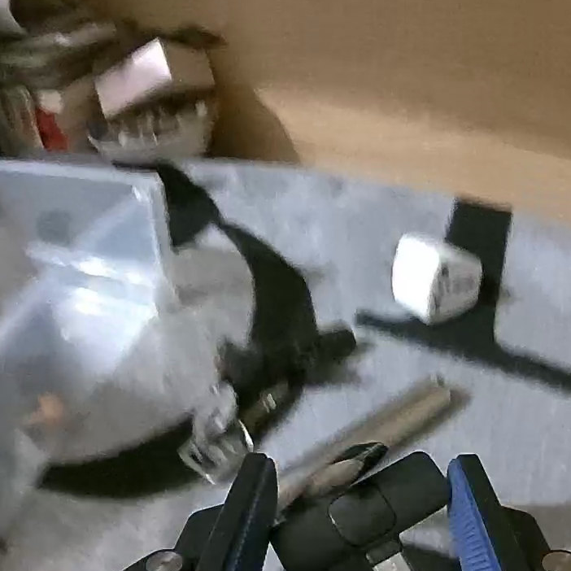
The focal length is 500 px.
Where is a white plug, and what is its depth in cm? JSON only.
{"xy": [436, 276], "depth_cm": 24.3}
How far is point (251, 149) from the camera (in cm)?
41.5
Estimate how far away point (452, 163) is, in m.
0.375
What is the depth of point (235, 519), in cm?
9.2
